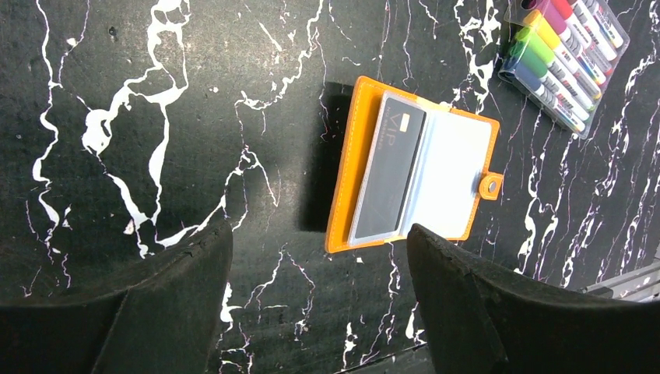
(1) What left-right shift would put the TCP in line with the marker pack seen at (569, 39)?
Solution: Right: 20.6 centimeters
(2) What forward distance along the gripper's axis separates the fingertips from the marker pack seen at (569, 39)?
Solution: 19.1 centimeters
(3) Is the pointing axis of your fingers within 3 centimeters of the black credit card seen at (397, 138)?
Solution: Nope
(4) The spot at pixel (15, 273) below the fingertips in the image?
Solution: Yep
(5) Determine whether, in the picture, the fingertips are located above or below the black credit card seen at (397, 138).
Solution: Below
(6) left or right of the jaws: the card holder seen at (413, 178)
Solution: Right
